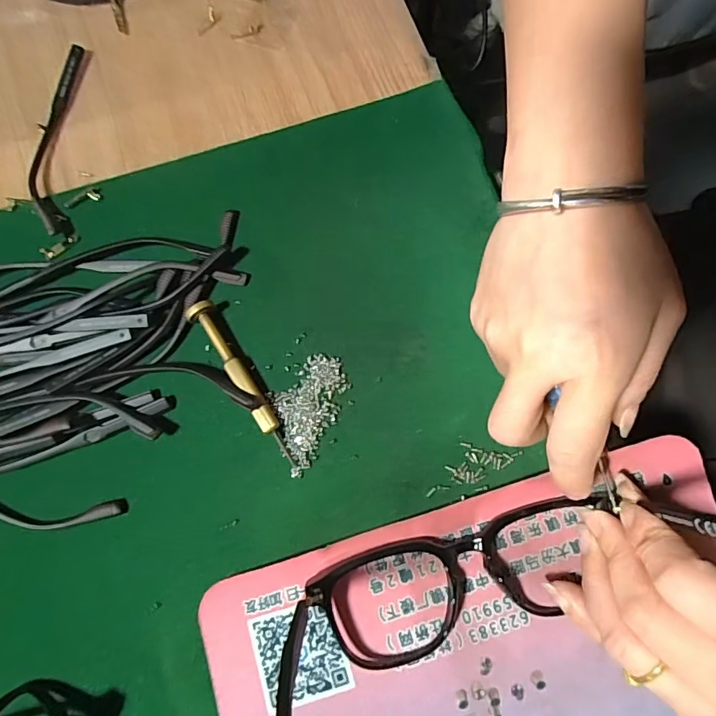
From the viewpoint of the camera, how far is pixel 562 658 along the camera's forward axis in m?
0.206

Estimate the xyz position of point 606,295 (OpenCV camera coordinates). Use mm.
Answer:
(87, -22, 166)

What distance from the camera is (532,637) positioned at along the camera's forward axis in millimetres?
208

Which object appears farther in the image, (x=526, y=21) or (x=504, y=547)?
(x=504, y=547)

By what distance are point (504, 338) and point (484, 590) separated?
0.380 feet

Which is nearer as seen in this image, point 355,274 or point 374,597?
point 374,597

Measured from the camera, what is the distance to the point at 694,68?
48.85 inches

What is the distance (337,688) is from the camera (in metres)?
0.206

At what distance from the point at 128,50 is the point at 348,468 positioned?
0.298 m

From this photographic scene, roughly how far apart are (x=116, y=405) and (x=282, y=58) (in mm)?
230

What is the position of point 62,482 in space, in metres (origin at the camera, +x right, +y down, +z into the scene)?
(-0.146, 0.062, 0.234)

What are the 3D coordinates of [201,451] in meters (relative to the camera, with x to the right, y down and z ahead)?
(-0.079, 0.047, 0.238)

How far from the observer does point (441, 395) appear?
9.40 inches

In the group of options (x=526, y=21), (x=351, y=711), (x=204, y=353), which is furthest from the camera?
(x=204, y=353)

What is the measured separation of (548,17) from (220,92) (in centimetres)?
19.6

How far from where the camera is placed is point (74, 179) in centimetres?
27.8

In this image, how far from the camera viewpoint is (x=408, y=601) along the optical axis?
8.44 inches

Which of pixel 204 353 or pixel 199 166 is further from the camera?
pixel 199 166

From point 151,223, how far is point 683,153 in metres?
1.573

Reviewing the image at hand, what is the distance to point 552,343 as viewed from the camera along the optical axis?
174mm

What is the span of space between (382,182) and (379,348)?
3.89 inches

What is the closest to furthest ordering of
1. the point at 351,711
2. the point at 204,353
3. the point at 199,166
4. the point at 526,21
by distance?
the point at 526,21 < the point at 351,711 < the point at 204,353 < the point at 199,166

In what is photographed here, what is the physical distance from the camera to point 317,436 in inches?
9.25
